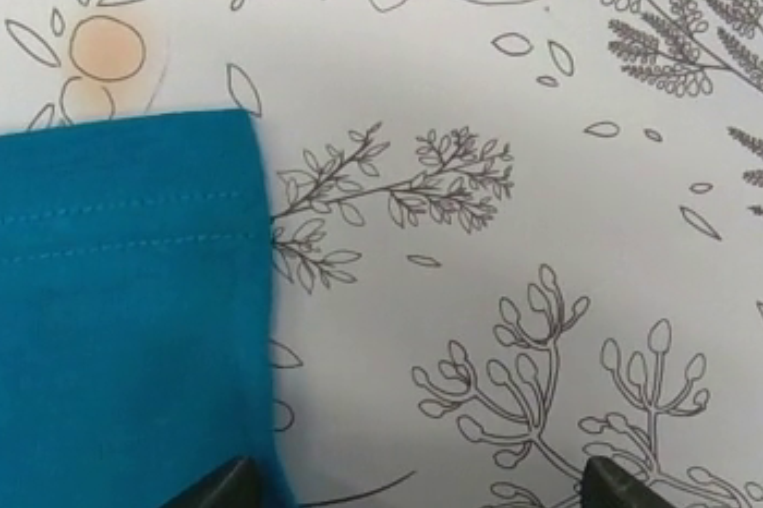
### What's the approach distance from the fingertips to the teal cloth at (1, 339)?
The teal cloth at (1, 339): 0.018 m.

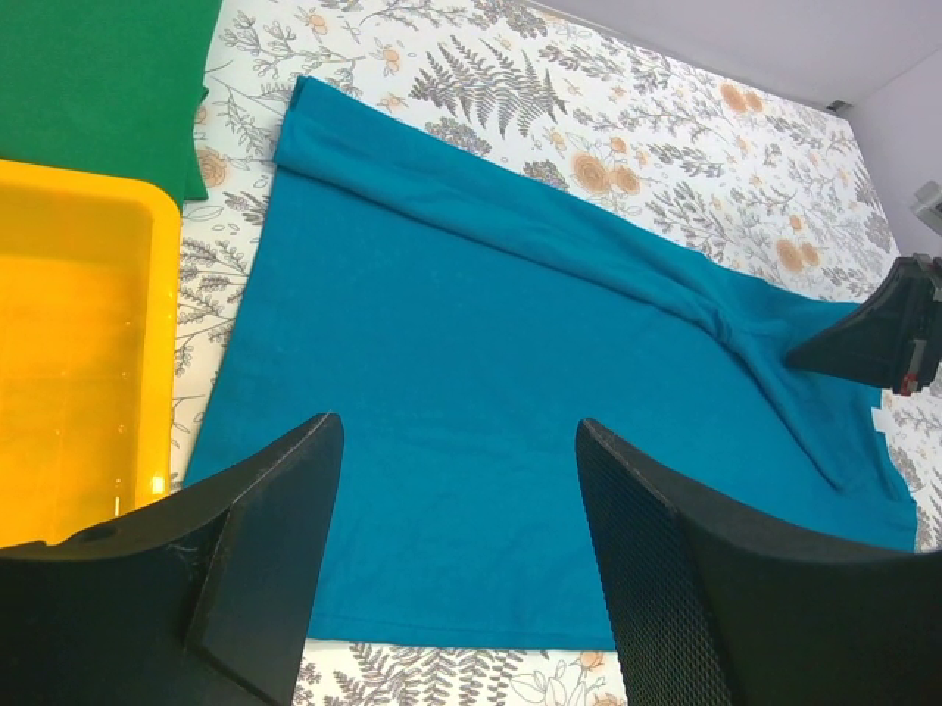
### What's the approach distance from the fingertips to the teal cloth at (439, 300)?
The teal cloth at (439, 300): 0.195 m.

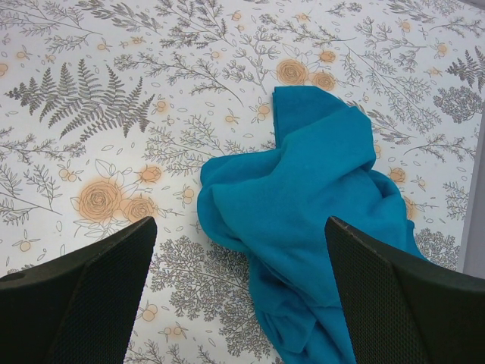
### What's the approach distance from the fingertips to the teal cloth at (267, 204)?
The teal cloth at (267, 204): 0.045 m.

